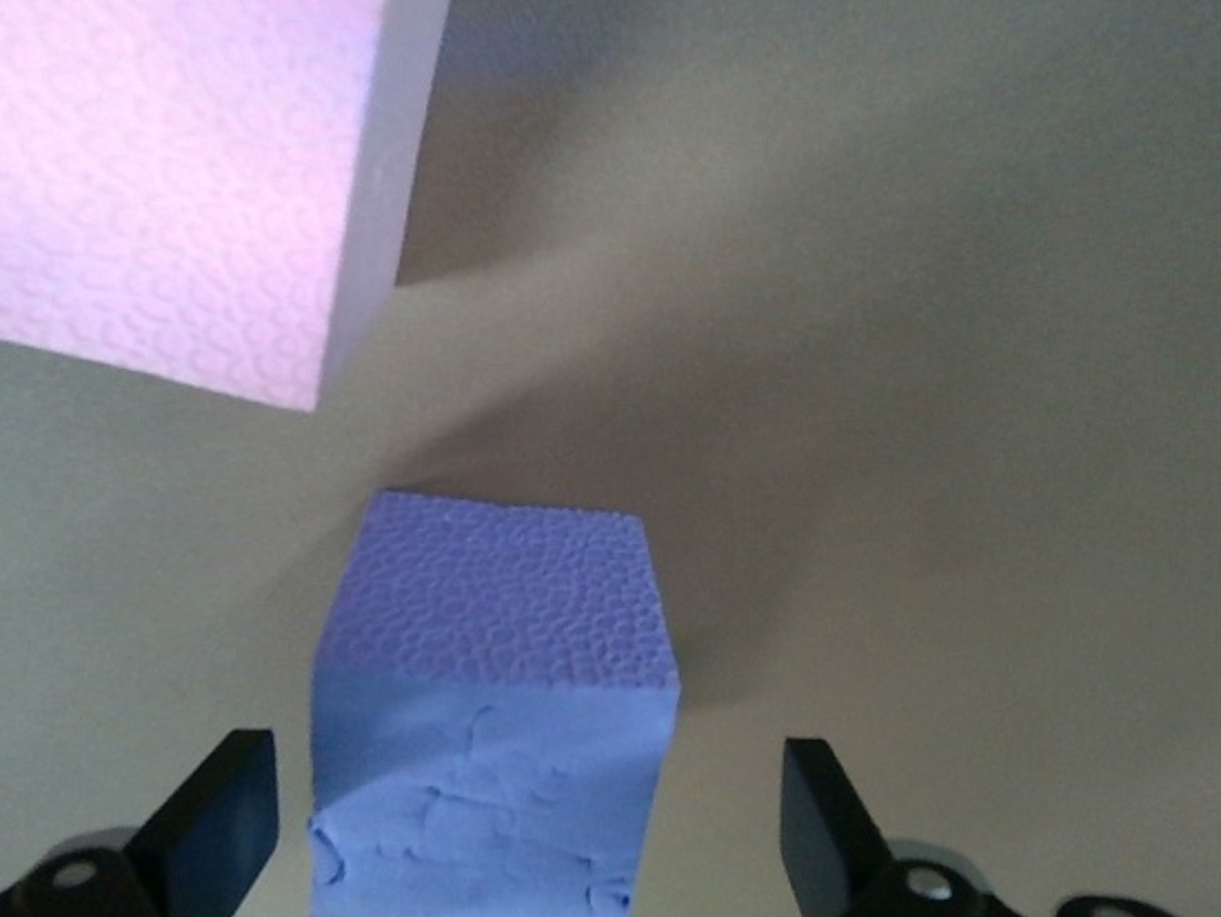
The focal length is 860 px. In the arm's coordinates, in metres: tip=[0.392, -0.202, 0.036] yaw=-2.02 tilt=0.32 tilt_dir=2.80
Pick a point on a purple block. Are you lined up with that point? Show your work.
Purple block: at (491, 738)
Going straight down, the gripper lands at: (530, 781)
Offset right in the picture ~ -0.005 m
Offset up in the picture ~ 0.023 m
Picture right, in the arm's axes = (cos(yaw), sin(yaw)) = (cos(-2.02), sin(-2.02)) = (-0.434, -0.901)
Picture up, in the arm's axes = (-sin(yaw), cos(yaw)) = (0.901, -0.434)
Move = offset right * picture right + offset up * picture up = -0.005 * (-0.434, -0.901) + 0.023 * (0.901, -0.434) = (0.023, -0.005) m
Target = tip + move = (0.392, -0.202) + (0.023, -0.005) = (0.415, -0.207) m
Length of the move = sqrt(0.023**2 + (-0.005)**2) = 0.024 m
Lined up (within 0.02 m)? 0.024 >= 0.02, so no
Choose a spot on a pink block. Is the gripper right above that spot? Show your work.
Pink block: at (134, 138)
Going straight down, the gripper lands at: (530, 781)
Offset right in the picture ~ -0.039 m
Offset up in the picture ~ 0.118 m
Picture right, in the arm's axes = (cos(yaw), sin(yaw)) = (cos(-2.02), sin(-2.02)) = (-0.434, -0.901)
Picture up, in the arm's axes = (-sin(yaw), cos(yaw)) = (0.901, -0.434)
Move = offset right * picture right + offset up * picture up = -0.039 * (-0.434, -0.901) + 0.118 * (0.901, -0.434) = (0.123, -0.016) m
Target = tip + move = (0.392, -0.202) + (0.123, -0.016) = (0.515, -0.218) m
Length of the move = sqrt(0.123**2 + (-0.016)**2) = 0.124 m
Lined up (within 0.02 m)? 0.124 >= 0.02, so no
